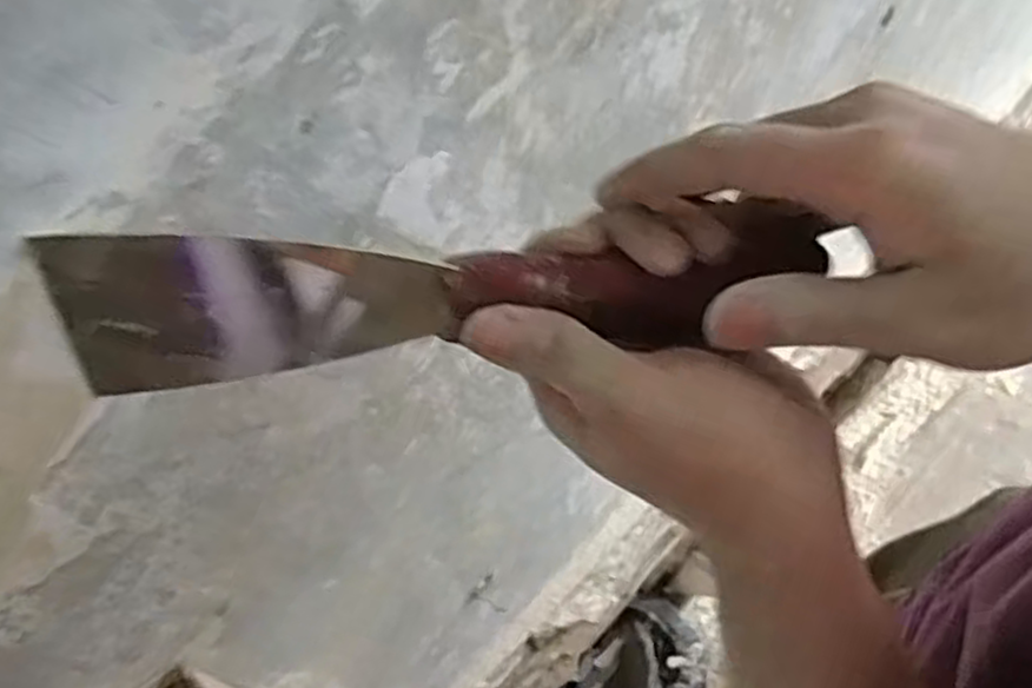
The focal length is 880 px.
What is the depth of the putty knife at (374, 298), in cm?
24.0
